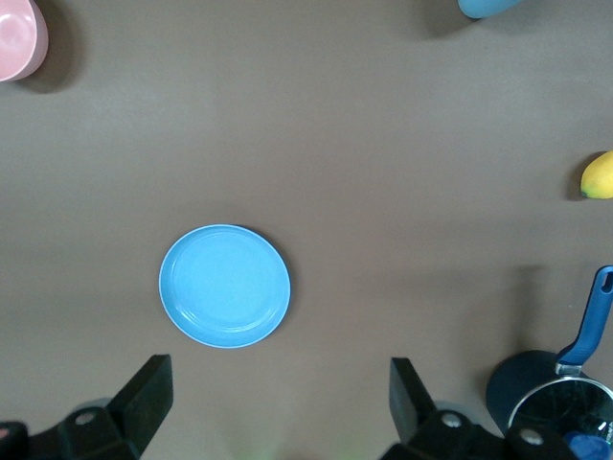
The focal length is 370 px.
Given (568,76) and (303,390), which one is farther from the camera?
(303,390)

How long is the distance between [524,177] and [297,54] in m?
0.372

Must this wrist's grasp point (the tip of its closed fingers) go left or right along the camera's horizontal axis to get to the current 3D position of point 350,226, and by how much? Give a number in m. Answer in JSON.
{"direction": "right", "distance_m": 0.073}

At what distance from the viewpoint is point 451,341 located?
60.0cm

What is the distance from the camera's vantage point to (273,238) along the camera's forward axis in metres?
0.563

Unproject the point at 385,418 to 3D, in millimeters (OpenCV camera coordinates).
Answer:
(131, 321, 633)

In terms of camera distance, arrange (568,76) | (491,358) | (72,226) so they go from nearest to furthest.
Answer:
(568,76)
(72,226)
(491,358)

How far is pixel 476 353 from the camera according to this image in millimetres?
604

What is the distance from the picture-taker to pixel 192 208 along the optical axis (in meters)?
0.554

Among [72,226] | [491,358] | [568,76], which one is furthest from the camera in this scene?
[491,358]

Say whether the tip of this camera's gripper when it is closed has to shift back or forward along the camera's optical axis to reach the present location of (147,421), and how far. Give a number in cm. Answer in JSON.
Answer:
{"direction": "back", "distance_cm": 3.8}

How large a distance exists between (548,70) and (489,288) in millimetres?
325

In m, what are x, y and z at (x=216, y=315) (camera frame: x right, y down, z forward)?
(-0.146, 0.134, 0.588)

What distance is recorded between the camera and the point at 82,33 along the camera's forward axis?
1.641ft

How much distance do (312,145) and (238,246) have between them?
18.7 centimetres

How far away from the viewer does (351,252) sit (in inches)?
22.33

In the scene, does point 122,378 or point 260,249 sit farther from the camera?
point 122,378

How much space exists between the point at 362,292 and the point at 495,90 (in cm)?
34.9

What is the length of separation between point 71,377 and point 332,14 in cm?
70.0

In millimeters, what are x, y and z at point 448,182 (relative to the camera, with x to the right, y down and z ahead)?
(205, -72, 543)

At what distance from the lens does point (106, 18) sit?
1.627 ft

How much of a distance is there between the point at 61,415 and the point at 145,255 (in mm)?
337

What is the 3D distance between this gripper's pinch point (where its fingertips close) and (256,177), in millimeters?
409

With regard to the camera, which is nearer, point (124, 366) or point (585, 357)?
point (585, 357)

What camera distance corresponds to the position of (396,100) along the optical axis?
518 mm

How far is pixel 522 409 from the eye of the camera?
1.832 ft

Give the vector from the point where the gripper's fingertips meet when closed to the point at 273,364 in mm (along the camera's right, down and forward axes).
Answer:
(-48, 160, 447)
